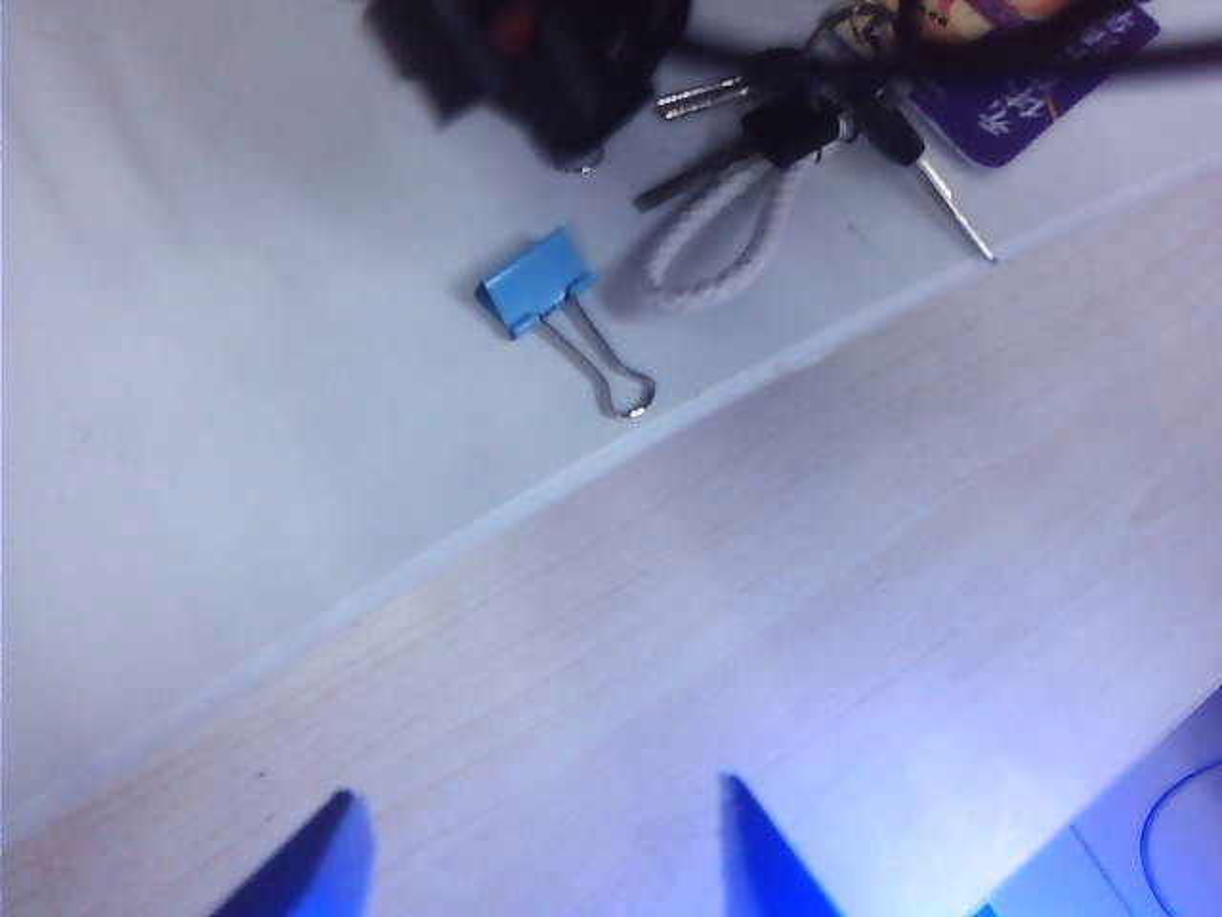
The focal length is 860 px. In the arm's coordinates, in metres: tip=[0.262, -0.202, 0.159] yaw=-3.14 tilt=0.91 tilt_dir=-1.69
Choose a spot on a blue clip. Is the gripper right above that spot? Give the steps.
Blue clip: pixel (548, 277)
Spot straight below the gripper: (500, 814)
Gap right in the picture ≈ 0.000 m
Gap up in the picture ≈ 0.120 m
Picture right, in the arm's axes = (cos(yaw), sin(yaw)) = (cos(-3.14), sin(-3.14)) = (-1.000, -0.002)
Picture up, in the arm's axes = (-sin(yaw), cos(yaw)) = (0.002, -1.000)
Move = gap right · picture right + gap up · picture up = 0.000 · (-1.000, -0.002) + 0.120 · (0.002, -1.000) = (0.000, -0.120) m
Goal = tip + move = (0.262, -0.202) + (0.000, -0.120) = (0.262, -0.322) m
Length of the move = √(0.000² + (-0.120)²) = 0.120 m
Lined up (within 0.02 m)? 0.120 ≥ 0.02, so no
